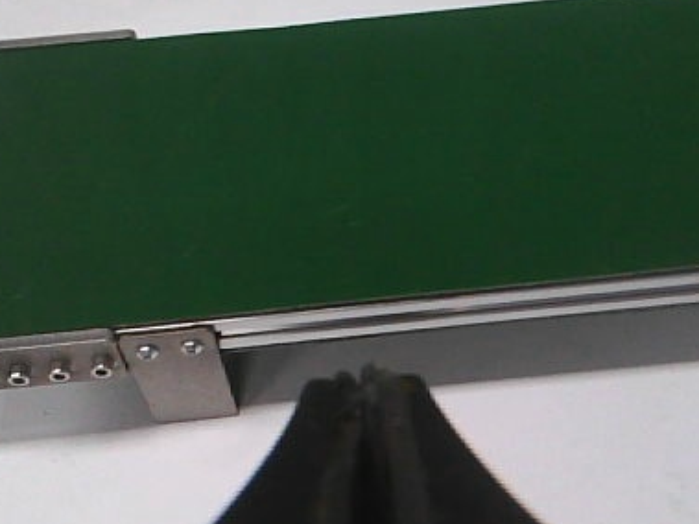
Let me know the depth of the surface at 393,80. Round it. Don't use digits. -> thirty-eight centimetres
Checking: how far is the surface at 283,155 from my camera right now? Round it. Don't use digits. -> thirty-six centimetres
what is distance of the surface at 242,286 to the camera
Round it. Don't use digits. -> thirty-two centimetres
Guess how far the surface at 168,325 is from the lens. Round it. Don't use digits. -> thirty-two centimetres
Find the distance between the surface at 288,211 and the camera. Round it. Don't use digits. -> thirty-four centimetres
What distance separates the surface at 273,264 from the camera? Round it. Don't use digits. -> thirty-three centimetres
I want to know how far the surface at 659,412 is from the camera. Round it. Don't use digits. -> thirty-six centimetres
